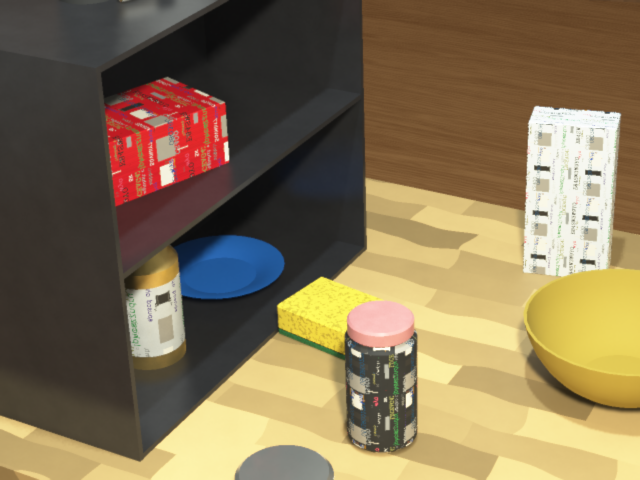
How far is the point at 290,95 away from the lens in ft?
5.097

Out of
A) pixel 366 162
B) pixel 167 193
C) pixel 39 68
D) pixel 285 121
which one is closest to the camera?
pixel 39 68

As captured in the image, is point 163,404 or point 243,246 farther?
point 243,246

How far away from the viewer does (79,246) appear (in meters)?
1.224

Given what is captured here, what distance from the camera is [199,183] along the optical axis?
1.370m

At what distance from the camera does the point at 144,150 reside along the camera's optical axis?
1.332 metres

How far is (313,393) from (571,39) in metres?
2.812

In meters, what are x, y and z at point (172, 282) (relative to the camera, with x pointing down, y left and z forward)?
(0.041, 0.143, 1.402)

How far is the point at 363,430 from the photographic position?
1294mm

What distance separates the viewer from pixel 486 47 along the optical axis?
399.0 cm

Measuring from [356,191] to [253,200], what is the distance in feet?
0.468

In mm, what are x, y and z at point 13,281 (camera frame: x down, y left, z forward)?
(37, 272, 1285)

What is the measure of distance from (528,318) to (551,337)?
0.049 meters

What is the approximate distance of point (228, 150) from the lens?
1434 millimetres

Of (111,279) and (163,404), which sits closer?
(111,279)

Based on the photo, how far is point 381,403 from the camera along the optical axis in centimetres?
127.4

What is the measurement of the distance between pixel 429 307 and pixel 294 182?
0.232 meters

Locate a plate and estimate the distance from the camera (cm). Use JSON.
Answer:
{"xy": [226, 266], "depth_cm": 160.1}
